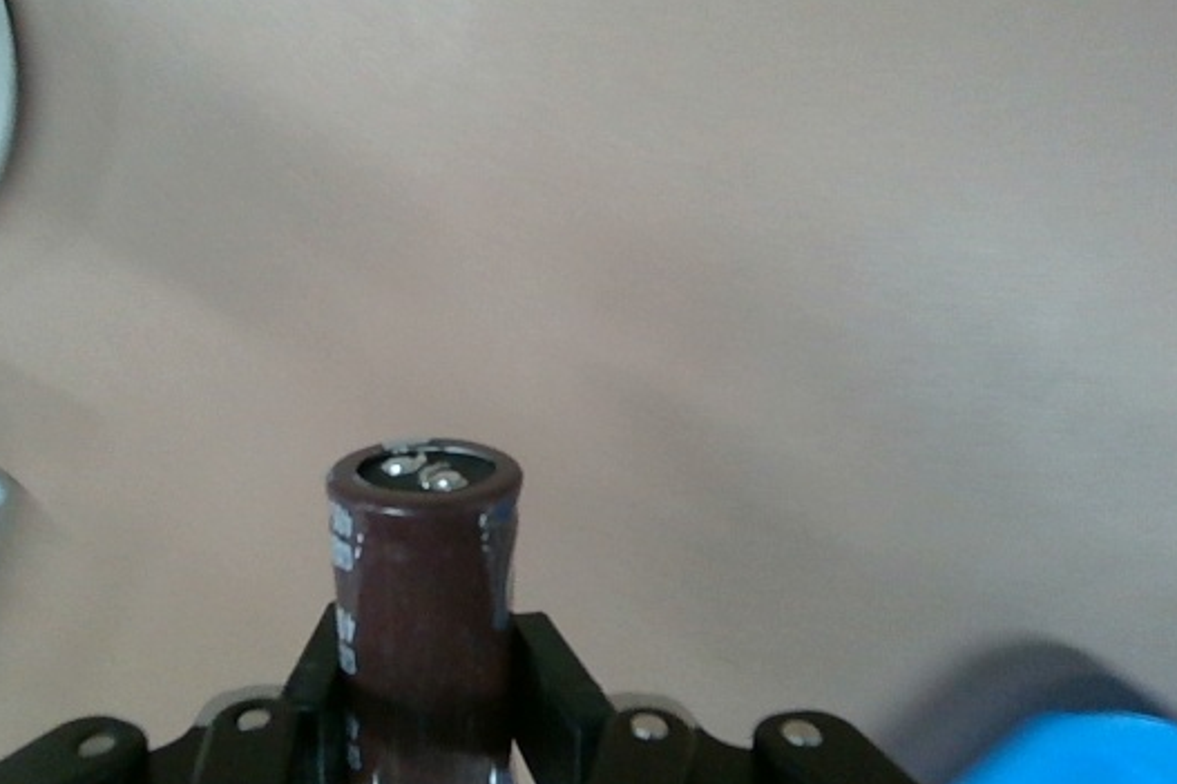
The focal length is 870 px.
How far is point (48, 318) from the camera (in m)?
0.31
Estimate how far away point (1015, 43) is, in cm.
25.4
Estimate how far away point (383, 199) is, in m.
0.29
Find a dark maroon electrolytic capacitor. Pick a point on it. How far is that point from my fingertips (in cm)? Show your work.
Where the fingertips would meet: pixel (442, 680), depth ~ 16.4 cm
Dark maroon electrolytic capacitor: pixel (423, 510), depth ~ 12.1 cm
Forward = object depth - fingertip depth = 12.1 - 16.4 = -4.3 cm
Right of the fingertips ~ 0.0 cm
Down from the fingertips ~ -4.0 cm
Distance = sqrt(forward**2 + right**2 + down**2) = sqrt((-4.3)**2 + 0.0**2 + (-4.0)**2) = 5.9 cm
